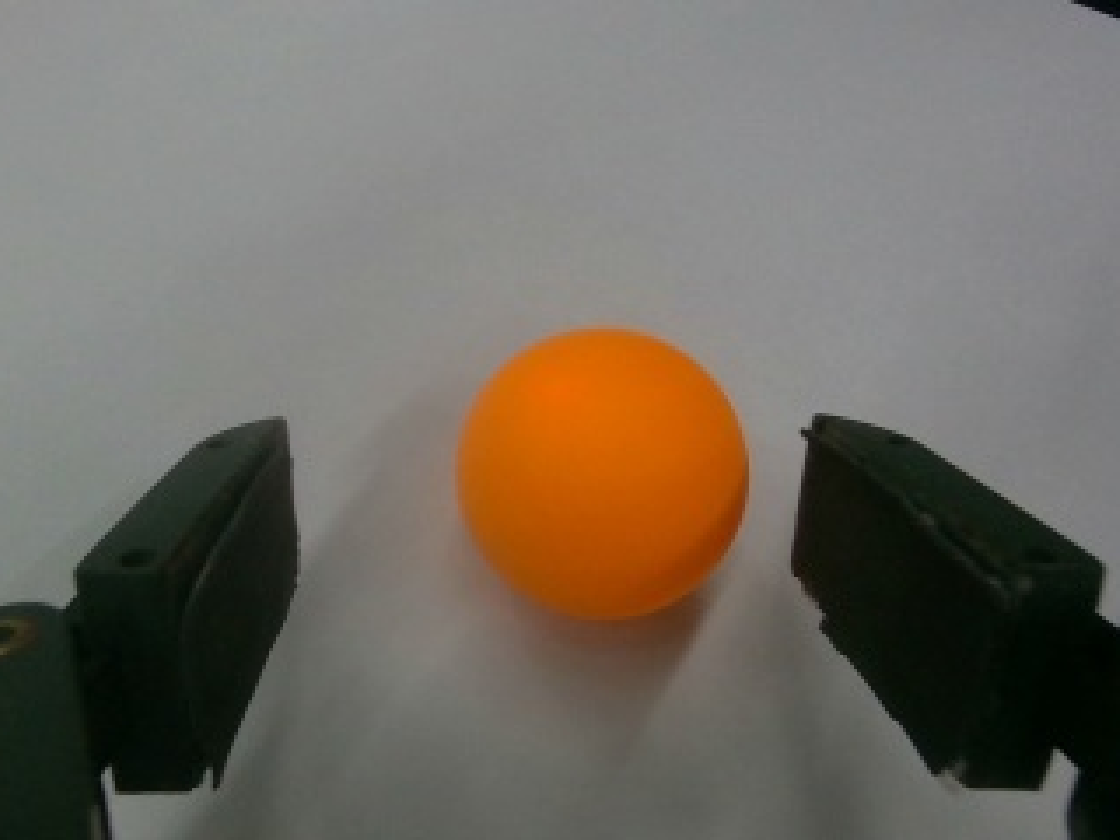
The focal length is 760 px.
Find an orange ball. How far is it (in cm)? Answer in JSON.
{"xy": [603, 463], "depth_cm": 9.1}
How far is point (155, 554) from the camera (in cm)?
6.4
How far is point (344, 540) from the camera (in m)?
0.12
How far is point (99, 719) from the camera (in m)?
0.06
